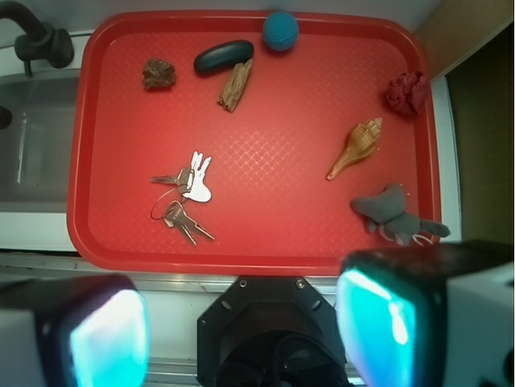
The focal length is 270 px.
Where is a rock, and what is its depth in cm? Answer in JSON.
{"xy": [159, 73], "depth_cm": 30.1}
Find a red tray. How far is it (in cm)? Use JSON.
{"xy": [88, 233], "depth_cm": 29.9}
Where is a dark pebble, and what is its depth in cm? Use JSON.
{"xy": [222, 56], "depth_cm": 30.1}
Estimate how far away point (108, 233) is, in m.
0.300
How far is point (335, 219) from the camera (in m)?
0.307
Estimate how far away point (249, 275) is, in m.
0.289
